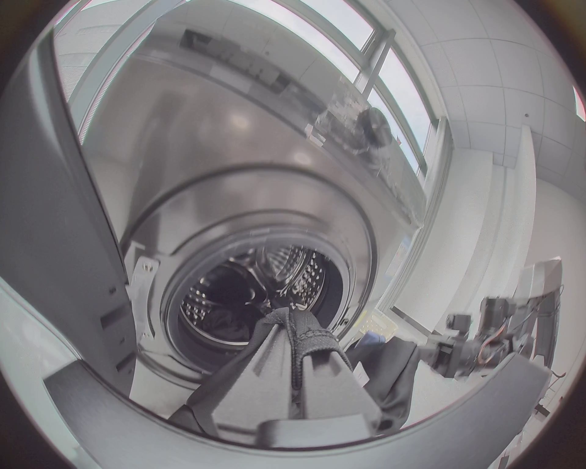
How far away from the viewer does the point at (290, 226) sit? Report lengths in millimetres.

189 mm.

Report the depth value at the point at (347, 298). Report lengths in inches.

11.7 in.

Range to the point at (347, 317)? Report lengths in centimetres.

33.1 cm.

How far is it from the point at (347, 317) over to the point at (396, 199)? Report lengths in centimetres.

27.4 cm.

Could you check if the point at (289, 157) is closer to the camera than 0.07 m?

No.

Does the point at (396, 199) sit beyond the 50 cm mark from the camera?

No.

